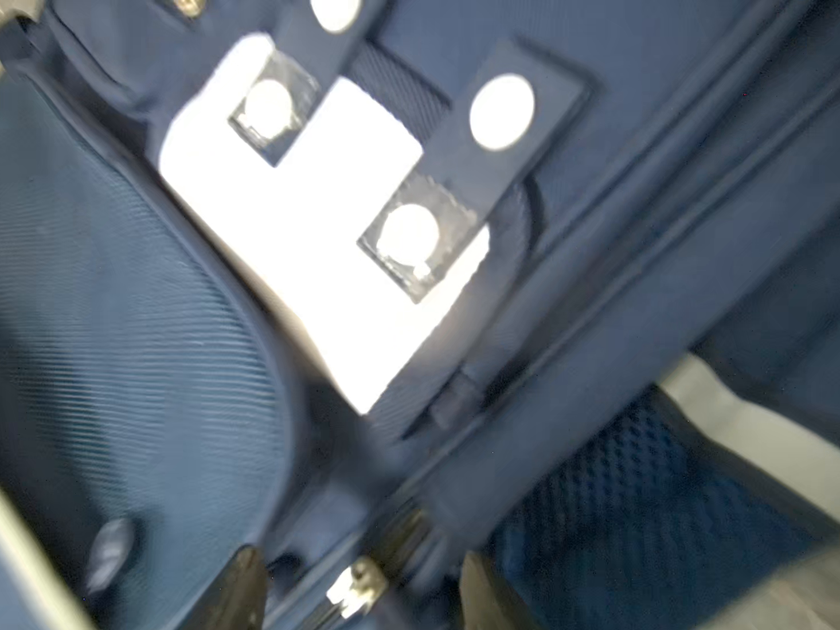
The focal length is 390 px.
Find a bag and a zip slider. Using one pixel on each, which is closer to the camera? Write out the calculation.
Bag: at (195, 380), depth ~ 12.1 cm
Zip slider: at (359, 586), depth ~ 10.0 cm
Depths: 10.0 < 12.1
Answer: zip slider
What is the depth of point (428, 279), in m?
0.101
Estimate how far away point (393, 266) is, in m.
0.105
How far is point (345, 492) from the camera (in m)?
0.108
